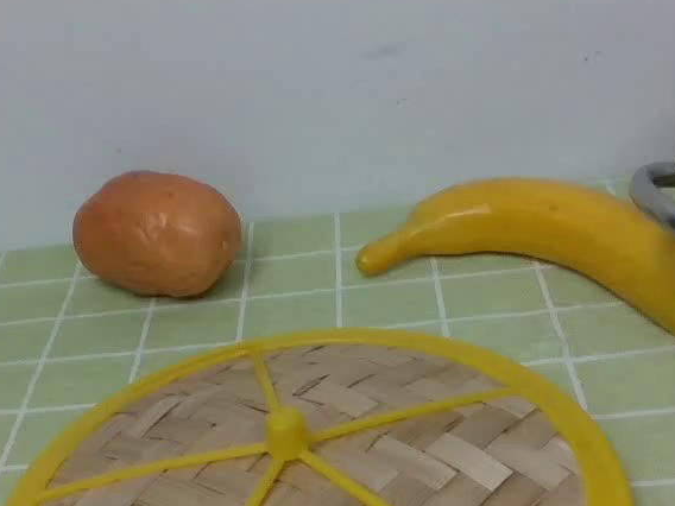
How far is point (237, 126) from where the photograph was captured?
1.755 ft

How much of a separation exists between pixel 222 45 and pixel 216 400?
0.18 m

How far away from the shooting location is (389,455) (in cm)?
37.2

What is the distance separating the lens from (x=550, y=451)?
36.9cm

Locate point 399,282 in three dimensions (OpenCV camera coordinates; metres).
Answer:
(0.029, 0.014, 0.497)

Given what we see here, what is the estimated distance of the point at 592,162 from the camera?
565 millimetres

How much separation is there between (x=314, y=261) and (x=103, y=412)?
5.67 inches

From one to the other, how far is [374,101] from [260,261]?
9.7 centimetres

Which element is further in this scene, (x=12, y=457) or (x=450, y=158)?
(x=450, y=158)

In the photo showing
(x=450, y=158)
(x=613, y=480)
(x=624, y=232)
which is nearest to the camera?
(x=613, y=480)

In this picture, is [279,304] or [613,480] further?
[279,304]

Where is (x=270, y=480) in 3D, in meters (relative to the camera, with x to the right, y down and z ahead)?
(-0.023, 0.078, 0.363)

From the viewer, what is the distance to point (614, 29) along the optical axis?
53.2cm

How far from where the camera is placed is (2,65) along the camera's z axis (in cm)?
50.5

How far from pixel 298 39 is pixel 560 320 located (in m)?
0.18

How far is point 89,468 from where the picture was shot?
38.4 centimetres

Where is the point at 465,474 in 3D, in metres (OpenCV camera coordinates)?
(0.043, 0.075, 0.362)

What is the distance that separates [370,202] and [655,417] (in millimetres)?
212

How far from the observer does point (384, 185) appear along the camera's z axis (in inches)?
22.12

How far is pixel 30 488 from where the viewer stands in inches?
14.87

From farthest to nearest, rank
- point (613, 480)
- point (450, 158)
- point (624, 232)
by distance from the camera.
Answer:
point (450, 158) > point (624, 232) > point (613, 480)

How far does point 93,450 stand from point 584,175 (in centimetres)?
30.2

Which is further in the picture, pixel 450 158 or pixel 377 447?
pixel 450 158
